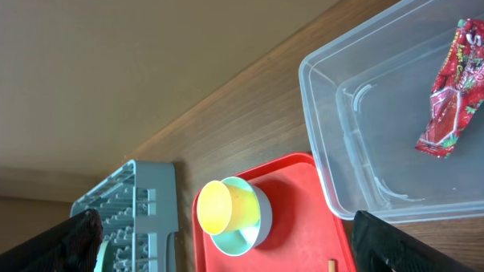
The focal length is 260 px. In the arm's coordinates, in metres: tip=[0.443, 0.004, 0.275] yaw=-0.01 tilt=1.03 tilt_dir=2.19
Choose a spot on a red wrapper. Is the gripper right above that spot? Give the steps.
Red wrapper: pixel (457, 96)
Going straight down, the gripper lands at: (406, 219)
Offset right in the image ≈ 0.071 m
Offset up in the image ≈ 0.115 m
Image right, in the arm's axes = (cos(yaw), sin(yaw)) = (cos(-0.01), sin(-0.01)) = (1.000, -0.010)
Image up, in the arm's axes = (-sin(yaw), cos(yaw)) = (0.010, 1.000)
Move = offset right · image right + offset up · image up = 0.071 · (1.000, -0.010) + 0.115 · (0.010, 1.000) = (0.072, 0.114) m
Target = tip + move = (0.443, 0.004) + (0.072, 0.114) = (0.515, 0.118) m
Length of the move = √(0.072² + 0.114²) = 0.135 m
Lined up (within 0.02 m)? 0.135 ≥ 0.02, so no
